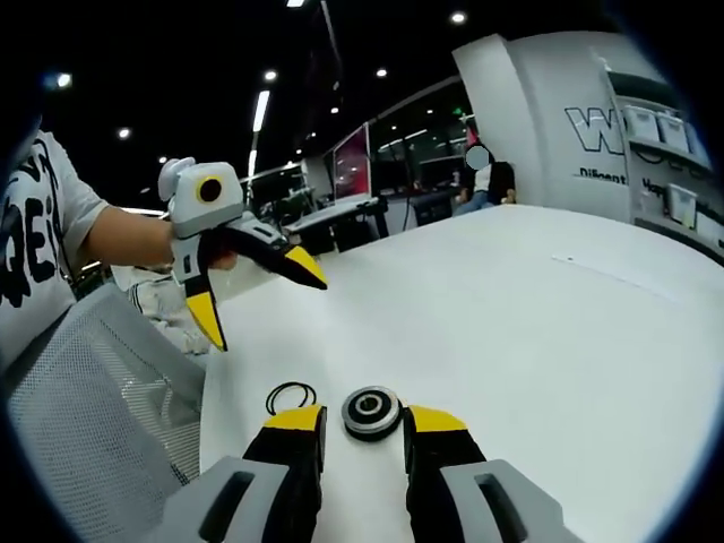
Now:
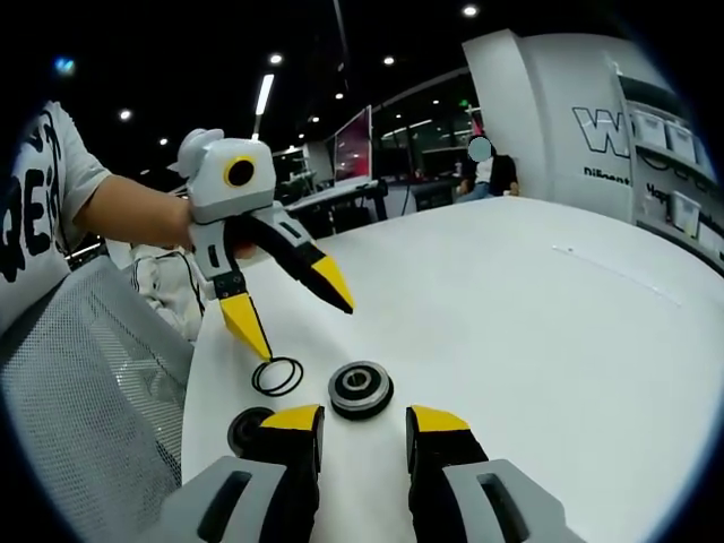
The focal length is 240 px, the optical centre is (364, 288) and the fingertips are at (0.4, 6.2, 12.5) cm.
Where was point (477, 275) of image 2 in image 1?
[478, 290]
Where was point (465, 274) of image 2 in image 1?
[466, 290]
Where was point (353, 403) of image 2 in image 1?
[365, 426]
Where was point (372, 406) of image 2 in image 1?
[383, 429]
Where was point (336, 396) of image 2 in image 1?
[349, 420]
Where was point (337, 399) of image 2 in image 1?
[350, 423]
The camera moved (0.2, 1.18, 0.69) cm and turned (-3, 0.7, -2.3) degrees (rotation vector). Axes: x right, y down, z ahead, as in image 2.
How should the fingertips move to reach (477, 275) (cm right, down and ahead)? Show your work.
Match in image 1: (478, 290)
Lens distortion: small
Without the rotation = (478, 290) rotated by (3, -0.7, 2.3) degrees = (475, 282)
Parallax in y = 282 - 275 = 7 px, too small to triangulate
Estimated depth ~ 29.0 cm
Right of the camera ~ 14.9 cm
Down from the camera ~ -1.7 cm
Offset = (right, down, depth) - fingertips = (14.9, -1.7, 29.0) - (0.4, 6.2, 12.5) = (14.5, -7.9, 16.5) cm
Between the fingers? no
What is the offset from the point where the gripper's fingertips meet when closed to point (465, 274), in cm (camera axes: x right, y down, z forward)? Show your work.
Match in image 1: (466, 290)
Lens distortion: small
Without the rotation = (466, 290) rotated by (3, -0.7, 2.3) degrees = (463, 281)
Parallax in y = 281 - 274 = 7 px, too small to triangulate
Estimated depth ~ 29.8 cm
Right of the camera ~ 13.4 cm
Down from the camera ~ -1.8 cm
Offset = (right, down, depth) - fingertips = (13.4, -1.8, 29.8) - (0.4, 6.2, 12.5) = (13.0, -8.0, 17.3) cm
Between the fingers? no
